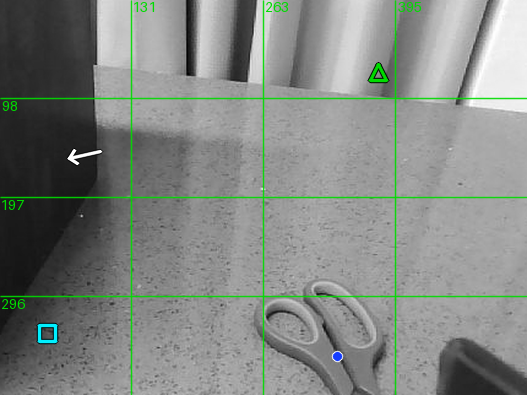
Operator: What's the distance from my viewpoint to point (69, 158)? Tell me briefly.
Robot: 42.8 centimeters from the camera.
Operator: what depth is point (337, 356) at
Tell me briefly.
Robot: 36.1 centimeters, roughly.
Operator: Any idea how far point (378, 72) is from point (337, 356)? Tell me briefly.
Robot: My estimate is 45.4 centimeters.
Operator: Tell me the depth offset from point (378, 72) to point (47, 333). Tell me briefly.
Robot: That's about -37.5 centimeters.
